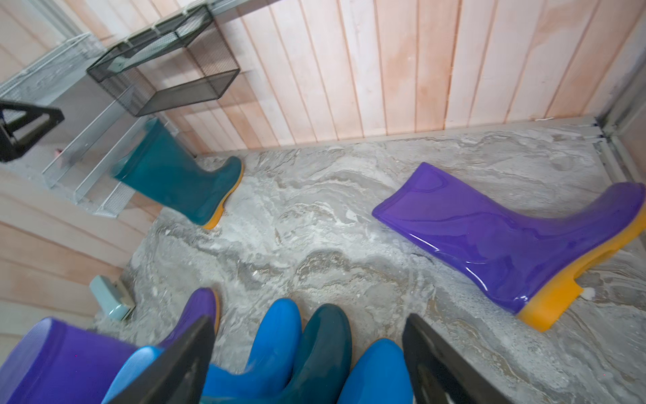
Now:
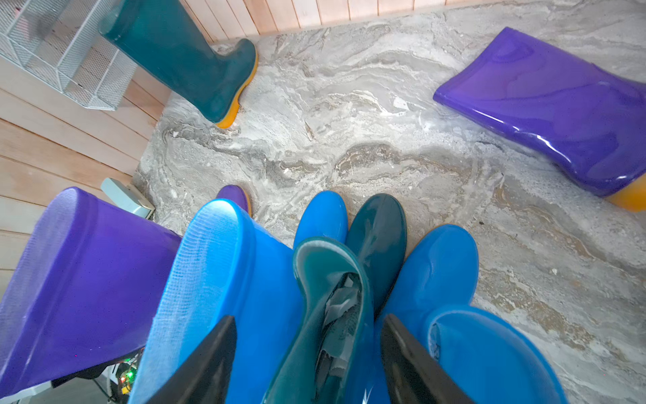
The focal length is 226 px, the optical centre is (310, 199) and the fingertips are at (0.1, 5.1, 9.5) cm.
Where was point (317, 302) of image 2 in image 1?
out of view
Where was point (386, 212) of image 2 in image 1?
[329, 329]
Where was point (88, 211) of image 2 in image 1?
[55, 340]
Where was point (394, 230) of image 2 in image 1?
[335, 348]
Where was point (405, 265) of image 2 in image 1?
[346, 384]
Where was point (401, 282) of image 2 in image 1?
[341, 402]
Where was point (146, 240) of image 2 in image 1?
[103, 361]
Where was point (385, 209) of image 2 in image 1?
[327, 325]
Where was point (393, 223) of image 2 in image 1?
[335, 340]
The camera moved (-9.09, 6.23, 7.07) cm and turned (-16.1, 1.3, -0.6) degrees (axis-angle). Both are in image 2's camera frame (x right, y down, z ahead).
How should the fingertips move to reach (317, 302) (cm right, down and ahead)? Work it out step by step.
In image 1: out of view, so can't triangulate
Depth by eye ≈ 15.5 cm
Right of the camera ≈ 0.5 cm
Down from the camera ≈ 6.6 cm
Offset = (right, down, depth) − fingertips = (0.5, 6.6, 15.5) − (0.1, 5.1, 9.5) = (0.4, 1.5, 6.0) cm
Between the fingers? no
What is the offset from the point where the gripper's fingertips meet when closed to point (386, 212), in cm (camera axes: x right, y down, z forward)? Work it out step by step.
In image 1: (329, 329)
Lens distortion: small
Corrected for the turn = (329, 329) rotated by (16.1, -1.3, 0.6) degrees = (321, 255)
Parallax in x = 321 − 386 = -65 px
Pixels from centre = 321 − 310 = 11 px
Depth = (focal length × move right − pixels from centre × move ahead) / parallax = (226 × (-9.09) − 11 × 7.07) / (-65) = (-2054.34 − 77.77) / (-65) = -2132.11 / (-65) = 32.8 cm
Right of the camera ≈ 11.2 cm
Down from the camera ≈ 1.8 cm
Offset = (right, down, depth) − fingertips = (11.2, 1.8, 32.8) − (0.1, 5.1, 9.5) = (11.1, -3.3, 23.3) cm
Between the fingers? no
